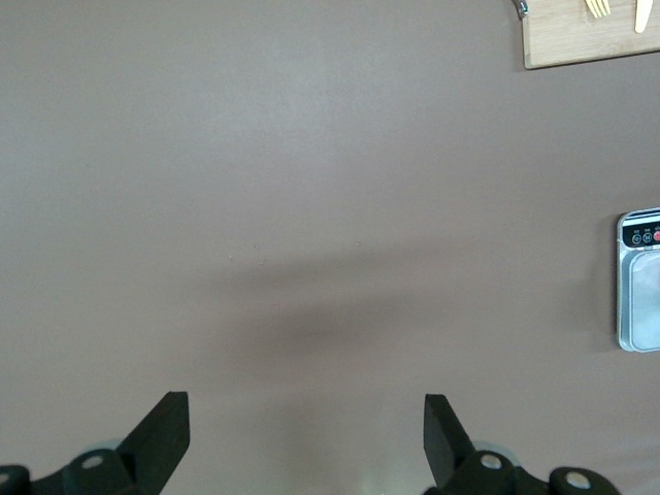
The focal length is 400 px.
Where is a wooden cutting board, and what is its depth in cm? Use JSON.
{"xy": [562, 33], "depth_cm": 49.2}
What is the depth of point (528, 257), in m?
0.56
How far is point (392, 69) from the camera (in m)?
0.50
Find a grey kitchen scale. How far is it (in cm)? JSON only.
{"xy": [637, 231], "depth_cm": 53.5}
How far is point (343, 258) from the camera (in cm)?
54.8
